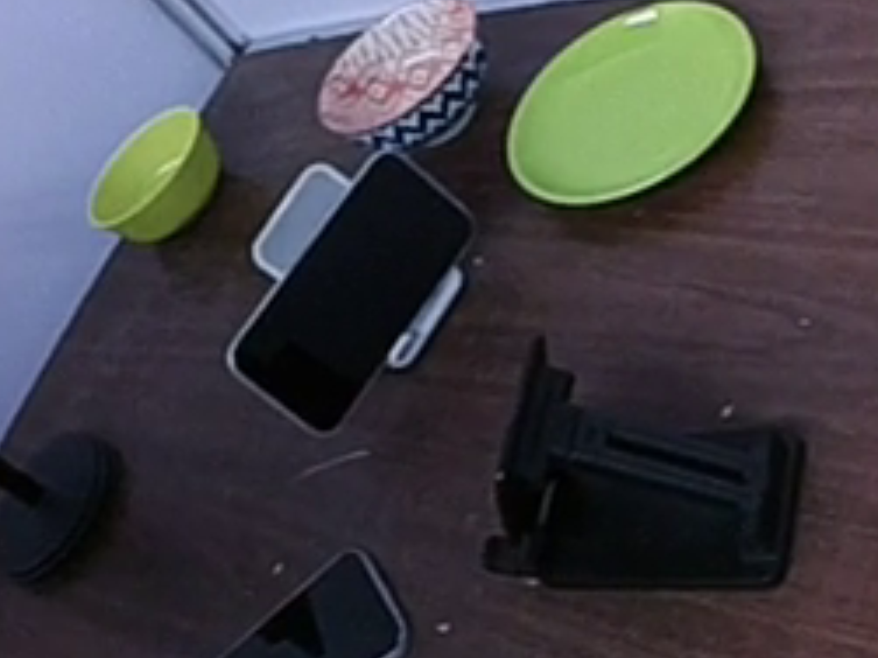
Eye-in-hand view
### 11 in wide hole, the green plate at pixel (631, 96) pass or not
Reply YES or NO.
YES

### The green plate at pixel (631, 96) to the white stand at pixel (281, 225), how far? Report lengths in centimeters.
21.0 cm

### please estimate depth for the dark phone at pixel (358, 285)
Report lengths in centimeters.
61.7 cm

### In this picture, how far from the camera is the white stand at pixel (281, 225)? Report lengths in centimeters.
60.8 cm

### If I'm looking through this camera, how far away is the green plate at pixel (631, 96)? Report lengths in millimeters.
648 mm

